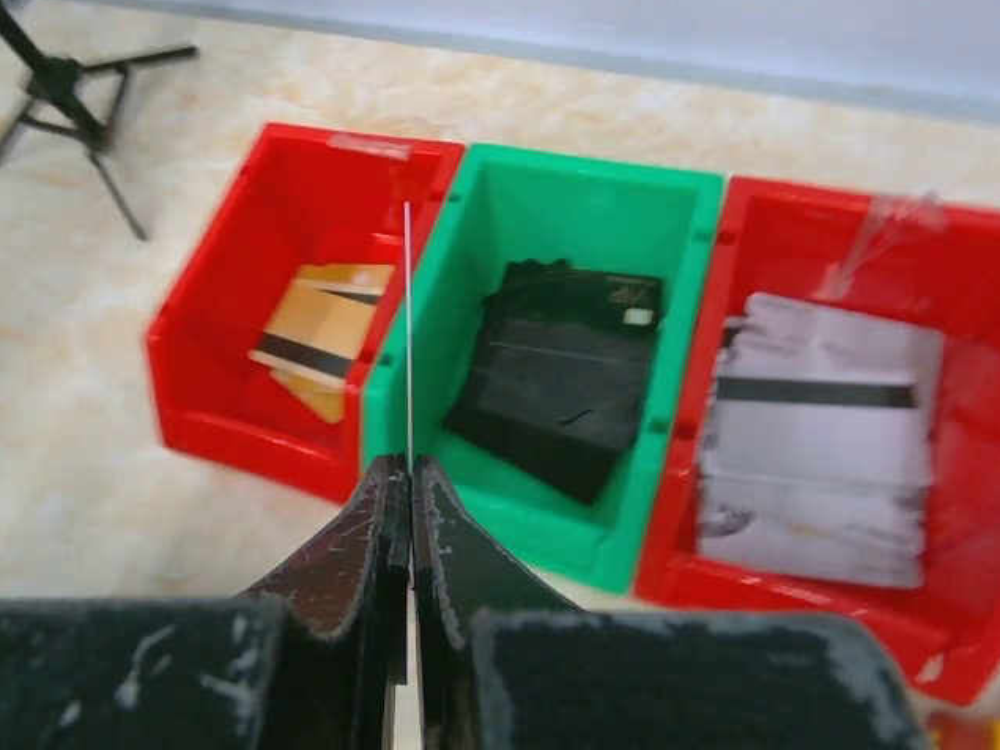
1. Straight-line distance, the green bin at (614, 215) to the red bin at (326, 181) (millimetres)? A rough figure will do.
My estimate is 159 millimetres.
2. How long is it, the red bin at (326, 181) (millimetres)? A rough figure will do.
close to 180 millimetres
3. checking depth order, the green bin at (614, 215) or the red bin at (326, 181) nearer the camera?
The green bin is nearer the lens.
